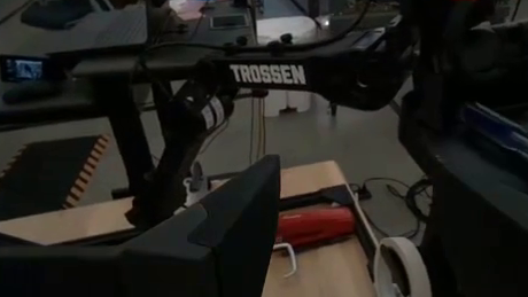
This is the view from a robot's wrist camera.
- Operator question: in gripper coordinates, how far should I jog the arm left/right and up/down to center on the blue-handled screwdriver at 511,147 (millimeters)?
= right: 159, down: 93
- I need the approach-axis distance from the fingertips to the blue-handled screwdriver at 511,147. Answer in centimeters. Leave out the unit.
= 19.6
